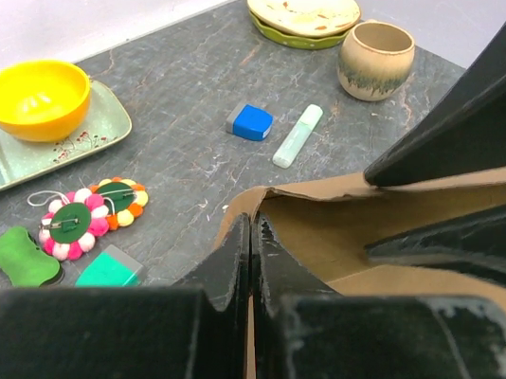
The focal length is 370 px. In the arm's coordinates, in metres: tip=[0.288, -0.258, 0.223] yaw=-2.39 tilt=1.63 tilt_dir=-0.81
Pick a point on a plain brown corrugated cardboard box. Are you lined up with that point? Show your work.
Plain brown corrugated cardboard box: at (325, 218)
Spot straight below the gripper: (252, 222)
Offset right in the picture: about 0.032 m
Offset up in the picture: about 0.006 m
Picture right, in the arm's axes = (cos(yaw), sin(yaw)) = (cos(-2.39), sin(-2.39)) = (-0.731, -0.683)
Picture up, in the arm's axes = (-sin(yaw), cos(yaw)) = (0.683, -0.731)
Move = offset right * picture right + offset up * picture up = 0.032 * (-0.731, -0.683) + 0.006 * (0.683, -0.731) = (-0.019, -0.026) m
Target = tip + move = (0.288, -0.258) + (-0.019, -0.026) = (0.269, -0.284) m
Distance to move = sqrt((-0.019)^2 + (-0.026)^2) = 0.032 m
Lined up (within 0.02 m)? 0.032 >= 0.02, so no
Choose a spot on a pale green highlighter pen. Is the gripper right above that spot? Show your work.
Pale green highlighter pen: at (302, 130)
Spot straight below the gripper: (252, 222)
Offset right in the picture: about 0.070 m
Offset up in the picture: about 0.280 m
Picture right, in the arm's axes = (cos(yaw), sin(yaw)) = (cos(-2.39), sin(-2.39)) = (-0.731, -0.683)
Picture up, in the arm's axes = (-sin(yaw), cos(yaw)) = (0.683, -0.731)
Move = offset right * picture right + offset up * picture up = 0.070 * (-0.731, -0.683) + 0.280 * (0.683, -0.731) = (0.140, -0.252) m
Target = tip + move = (0.288, -0.258) + (0.140, -0.252) = (0.428, -0.510) m
Distance to move = sqrt(0.140^2 + (-0.252)^2) = 0.288 m
Lined up (within 0.02 m)? 0.288 >= 0.02, so no
